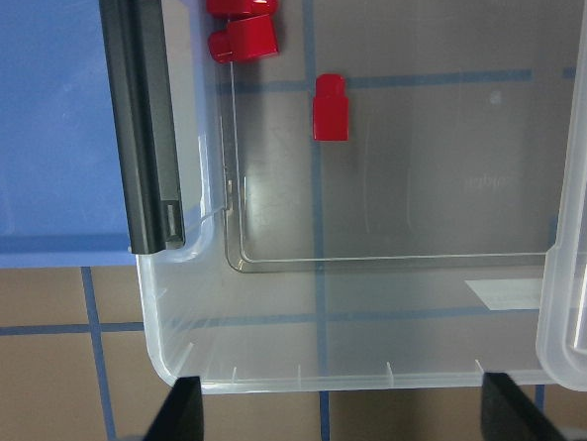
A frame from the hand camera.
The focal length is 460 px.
Could you check if the embossed lettering at [484, 182] is closer to the camera than 300 mm? Return a boolean. false
How far back from the lens is the point at [427, 295]? Reply in plain English. The point at [427, 295] has a depth from the camera of 473 mm.
Depth of the point at [202, 5] from the viewer? Reply in plain English. The point at [202, 5] appears at a camera distance of 381 mm.
